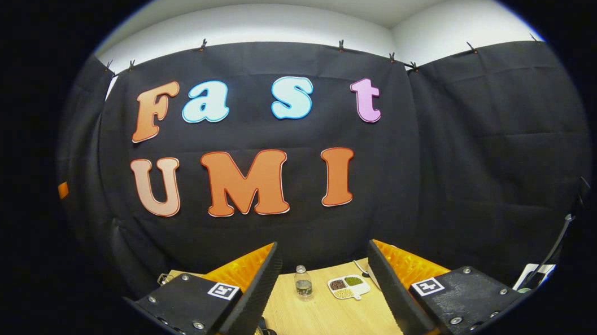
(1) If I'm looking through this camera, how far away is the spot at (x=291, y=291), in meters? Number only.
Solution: 0.581
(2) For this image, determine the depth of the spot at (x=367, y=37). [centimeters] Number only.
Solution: 119.4
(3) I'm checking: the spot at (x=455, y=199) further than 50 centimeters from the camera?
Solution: Yes
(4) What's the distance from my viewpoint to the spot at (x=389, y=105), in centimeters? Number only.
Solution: 88.4
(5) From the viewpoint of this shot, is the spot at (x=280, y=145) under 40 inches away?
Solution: Yes
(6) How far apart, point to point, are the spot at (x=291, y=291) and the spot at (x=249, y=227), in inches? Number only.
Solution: 14.3
